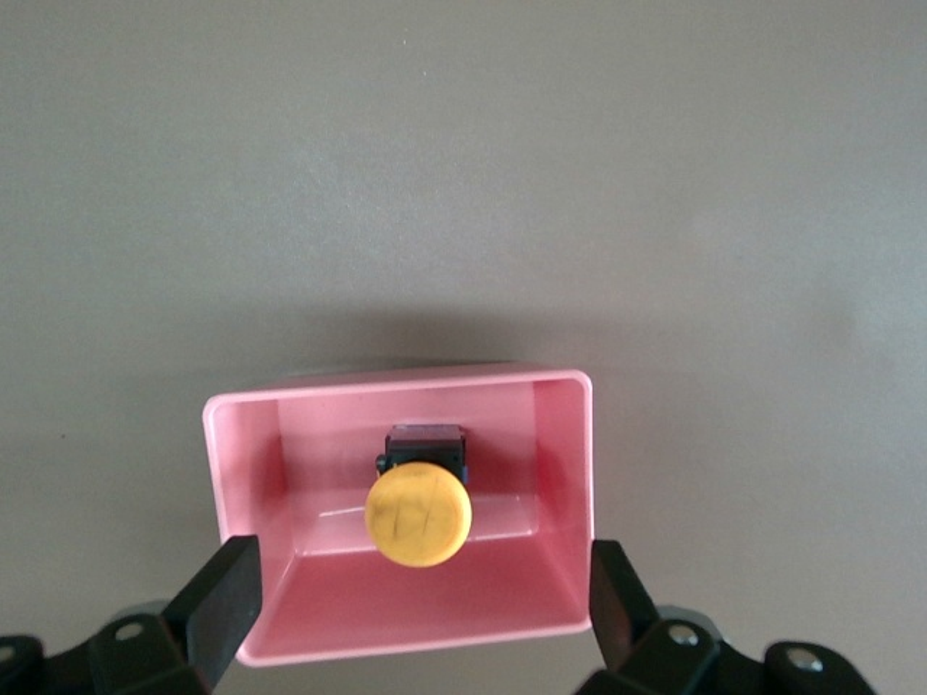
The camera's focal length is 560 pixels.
Input: Which way is the pink bin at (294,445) from the fingertips, left or right, and how far? (in mm)
Output: 73 to the left
Input: Would the hand remain short of the pink bin following a 50 millimetres forward move along its axis?
Output: Yes.
Input: Where is the yellow button left-right relative to the gripper fingers, and how far? (in mm)
Output: 7 to the left
